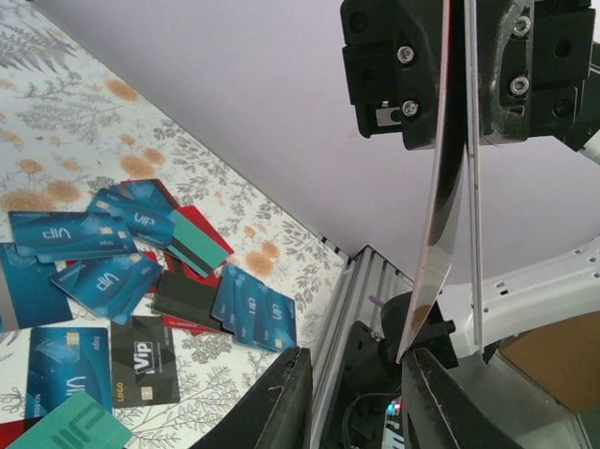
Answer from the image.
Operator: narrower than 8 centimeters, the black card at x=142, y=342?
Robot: yes
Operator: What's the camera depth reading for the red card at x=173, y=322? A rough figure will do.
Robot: It's about 39 centimeters away.
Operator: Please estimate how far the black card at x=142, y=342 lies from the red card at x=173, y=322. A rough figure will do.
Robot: Estimated: 4 centimeters.
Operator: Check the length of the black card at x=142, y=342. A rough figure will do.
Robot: Around 8 centimeters, longest side.
